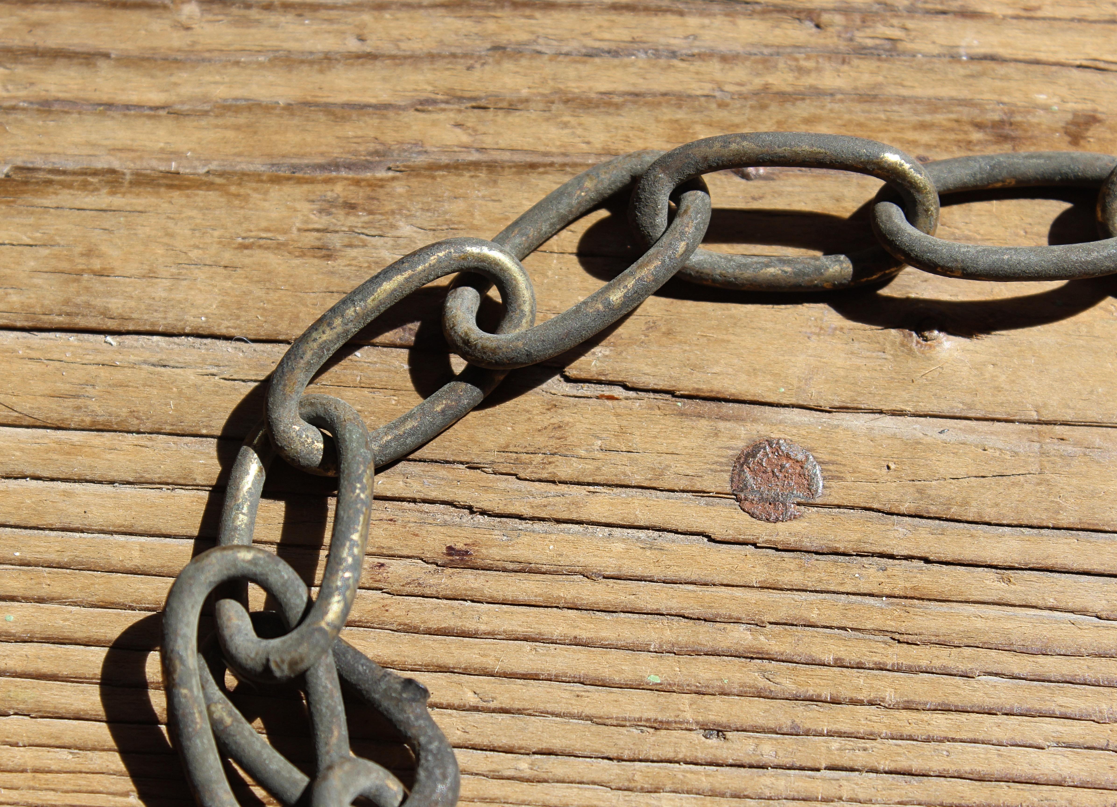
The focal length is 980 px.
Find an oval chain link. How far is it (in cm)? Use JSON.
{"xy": [783, 157], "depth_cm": 10.0}
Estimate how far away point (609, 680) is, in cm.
9.9
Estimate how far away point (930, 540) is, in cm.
10.1
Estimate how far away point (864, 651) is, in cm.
9.9
